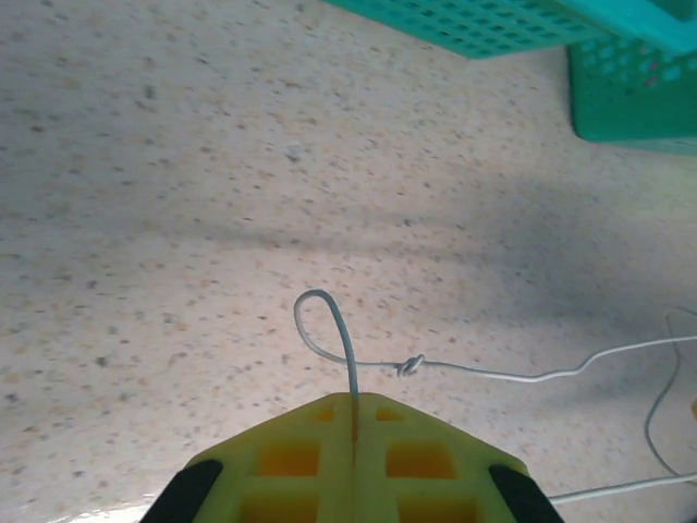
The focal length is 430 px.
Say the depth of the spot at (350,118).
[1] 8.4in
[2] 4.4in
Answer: [1]
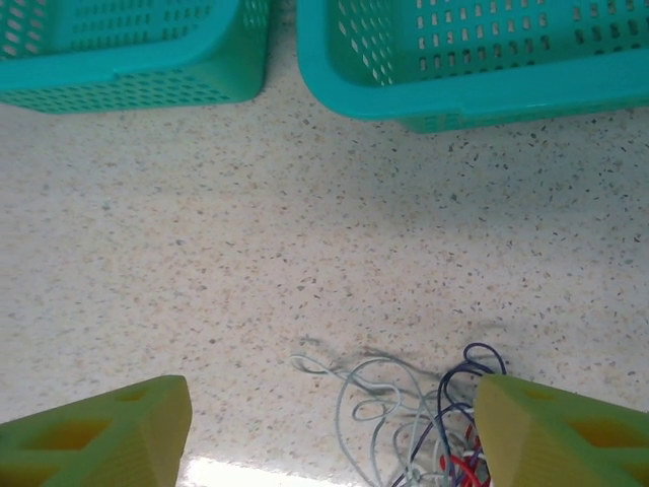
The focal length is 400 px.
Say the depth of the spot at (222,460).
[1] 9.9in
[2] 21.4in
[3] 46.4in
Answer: [1]
